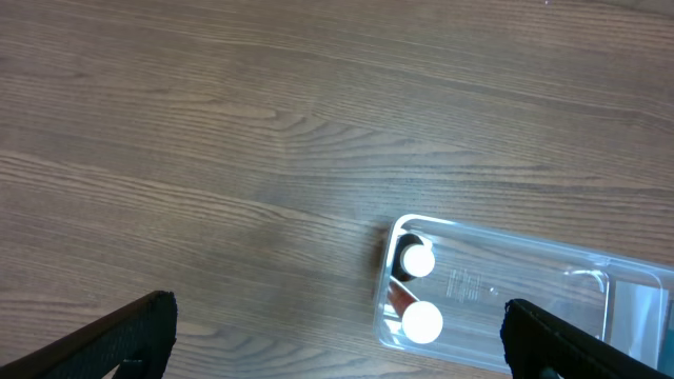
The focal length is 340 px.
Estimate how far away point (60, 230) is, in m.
0.419
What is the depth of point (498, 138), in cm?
45.8
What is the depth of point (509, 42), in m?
0.477
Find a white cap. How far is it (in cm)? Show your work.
Position in the image: (422, 317)
Edge pixels: (422, 301), (422, 343)
Apparent span = 343 − 301 = 42 px
Real span ≈ 3.5 cm
Depth = focal length × real span ÷ apparent span = 340 × 3.5 ÷ 42 = 28.3 cm
